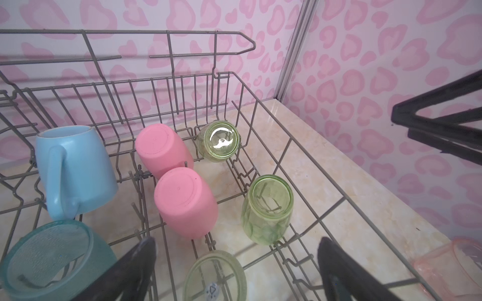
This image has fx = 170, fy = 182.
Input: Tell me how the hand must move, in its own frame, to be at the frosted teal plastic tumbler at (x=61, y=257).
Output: Left 0.155 meters, down 0.061 meters and forward 0.035 meters
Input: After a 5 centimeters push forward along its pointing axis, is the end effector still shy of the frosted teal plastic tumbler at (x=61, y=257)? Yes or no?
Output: No
